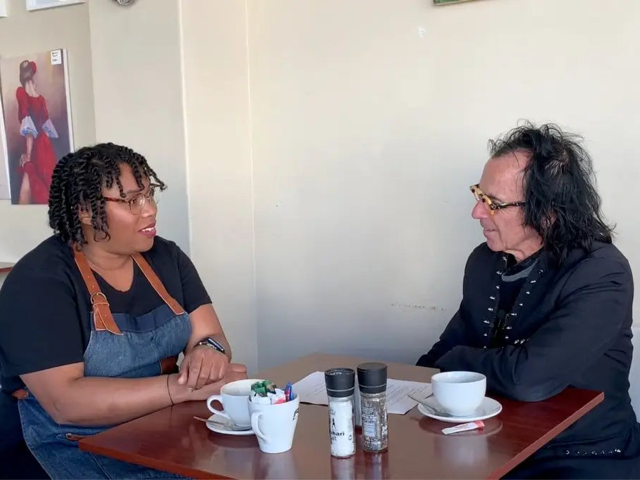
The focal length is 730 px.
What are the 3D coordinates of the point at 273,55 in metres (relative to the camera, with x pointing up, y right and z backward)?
(0.73, -0.18, -2.90)

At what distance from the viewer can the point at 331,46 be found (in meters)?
2.76

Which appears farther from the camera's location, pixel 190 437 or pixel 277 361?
pixel 277 361

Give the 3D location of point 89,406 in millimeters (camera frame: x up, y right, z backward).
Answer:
(-375, -520, -1659)

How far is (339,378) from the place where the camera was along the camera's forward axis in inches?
48.7

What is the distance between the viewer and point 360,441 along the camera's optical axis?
132 cm

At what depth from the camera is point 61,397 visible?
166cm

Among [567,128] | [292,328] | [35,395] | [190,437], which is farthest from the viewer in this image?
[292,328]

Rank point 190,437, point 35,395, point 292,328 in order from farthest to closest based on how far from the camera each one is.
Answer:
point 292,328 > point 35,395 > point 190,437

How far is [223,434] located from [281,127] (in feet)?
5.60

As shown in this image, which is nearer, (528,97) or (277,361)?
(528,97)

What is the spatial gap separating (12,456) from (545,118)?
183 centimetres

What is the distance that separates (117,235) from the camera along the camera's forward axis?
191 centimetres

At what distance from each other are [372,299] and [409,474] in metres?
1.63

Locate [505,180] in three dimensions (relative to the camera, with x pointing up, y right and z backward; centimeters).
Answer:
(15, 47, -186)

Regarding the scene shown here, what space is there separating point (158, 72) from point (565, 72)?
56.0 inches

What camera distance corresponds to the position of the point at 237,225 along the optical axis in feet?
9.61

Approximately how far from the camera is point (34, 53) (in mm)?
3371

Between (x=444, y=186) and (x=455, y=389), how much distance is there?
4.15ft

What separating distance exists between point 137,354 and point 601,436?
3.74 ft

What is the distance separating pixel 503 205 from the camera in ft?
6.10

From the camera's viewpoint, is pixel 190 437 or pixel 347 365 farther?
pixel 347 365

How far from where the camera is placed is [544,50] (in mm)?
2320
